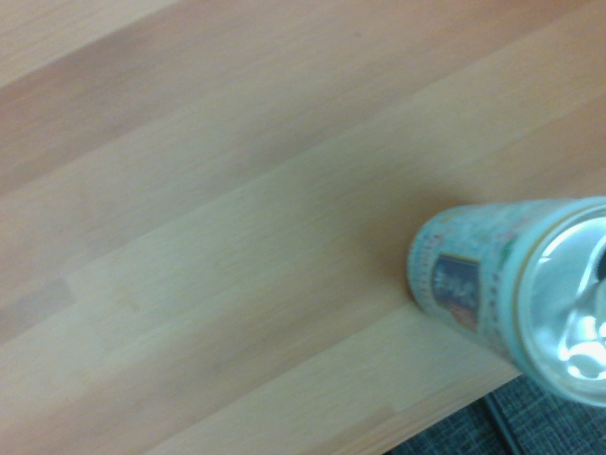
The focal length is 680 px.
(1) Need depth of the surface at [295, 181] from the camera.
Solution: That's 30.8 centimetres.
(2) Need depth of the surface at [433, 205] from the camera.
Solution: That's 31.4 centimetres.
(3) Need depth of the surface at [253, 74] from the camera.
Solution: That's 30.8 centimetres.
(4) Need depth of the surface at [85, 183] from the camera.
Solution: That's 30.2 centimetres.
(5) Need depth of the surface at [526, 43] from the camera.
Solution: That's 32.1 centimetres.
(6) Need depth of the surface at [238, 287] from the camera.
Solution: That's 30.5 centimetres.
